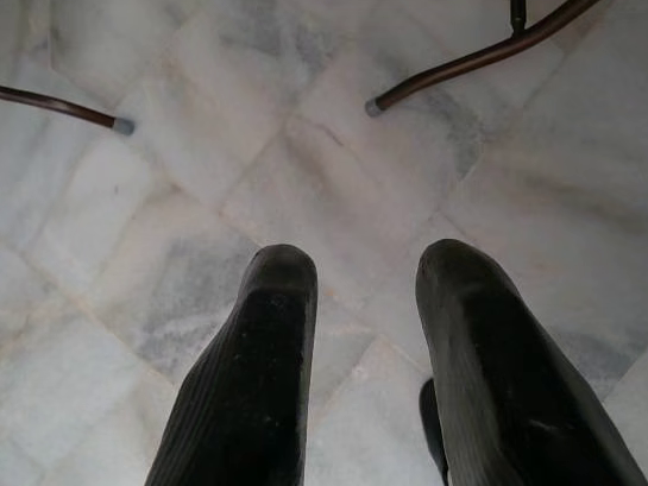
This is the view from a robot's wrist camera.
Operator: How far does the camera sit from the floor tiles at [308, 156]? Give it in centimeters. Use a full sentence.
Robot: From the viewpoint of this photo, the floor tiles at [308, 156] is 76.4 centimeters away.
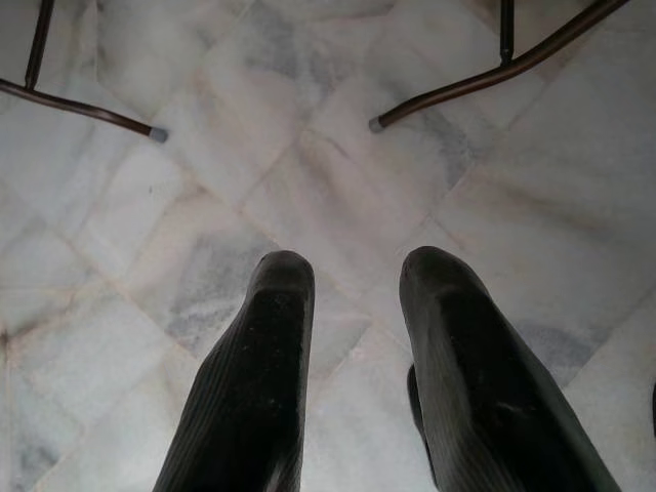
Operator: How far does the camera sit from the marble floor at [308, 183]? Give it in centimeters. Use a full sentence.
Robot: From the viewpoint of this photo, the marble floor at [308, 183] is 75.7 centimeters away.
